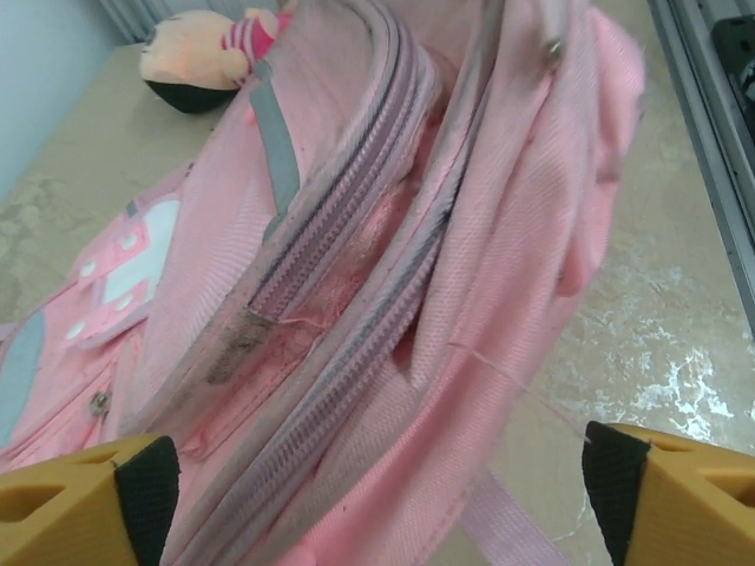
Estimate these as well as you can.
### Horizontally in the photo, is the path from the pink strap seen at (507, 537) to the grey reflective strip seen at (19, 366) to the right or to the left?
left

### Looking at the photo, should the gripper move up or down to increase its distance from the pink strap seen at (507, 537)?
up

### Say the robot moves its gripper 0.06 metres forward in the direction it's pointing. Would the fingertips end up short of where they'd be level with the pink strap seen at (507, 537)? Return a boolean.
true

